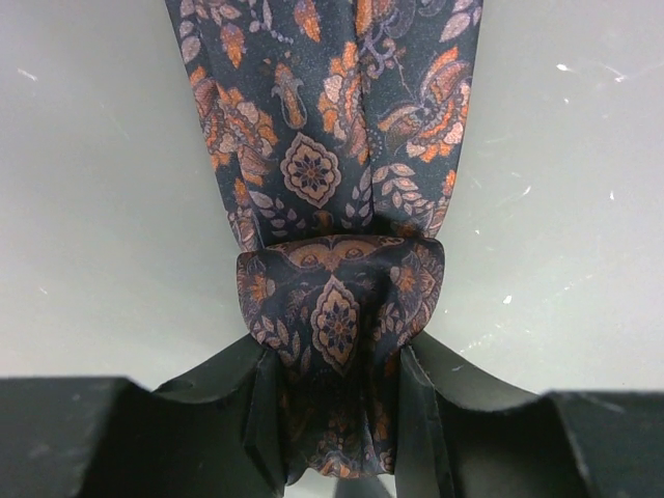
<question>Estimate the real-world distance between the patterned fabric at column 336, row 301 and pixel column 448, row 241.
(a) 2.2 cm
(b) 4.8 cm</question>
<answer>b</answer>
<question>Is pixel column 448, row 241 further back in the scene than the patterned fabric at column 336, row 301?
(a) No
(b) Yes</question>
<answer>b</answer>
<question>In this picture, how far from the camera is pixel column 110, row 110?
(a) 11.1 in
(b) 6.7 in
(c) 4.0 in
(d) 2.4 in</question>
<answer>c</answer>
